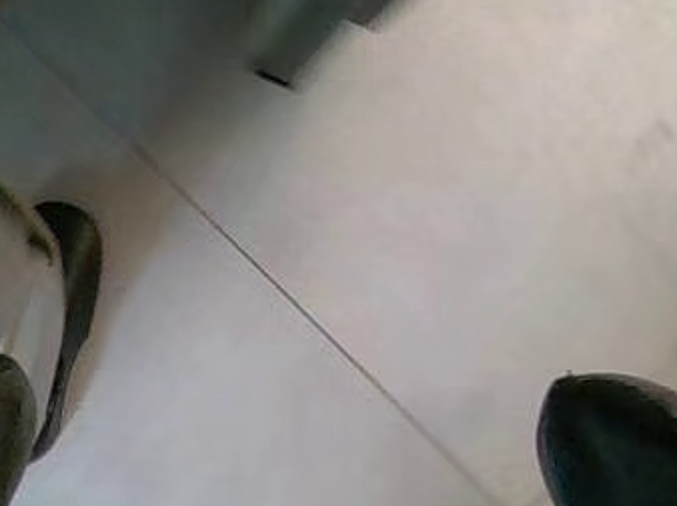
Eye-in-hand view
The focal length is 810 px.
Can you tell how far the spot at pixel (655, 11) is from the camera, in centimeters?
67.0 centimeters.
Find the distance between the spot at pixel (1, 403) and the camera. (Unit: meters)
0.087 meters.
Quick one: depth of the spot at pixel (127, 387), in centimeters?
59.9 centimeters.
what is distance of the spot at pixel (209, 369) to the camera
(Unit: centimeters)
61.3 centimeters.
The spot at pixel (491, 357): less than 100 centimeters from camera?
Yep.
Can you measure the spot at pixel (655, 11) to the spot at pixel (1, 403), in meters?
0.673 meters.
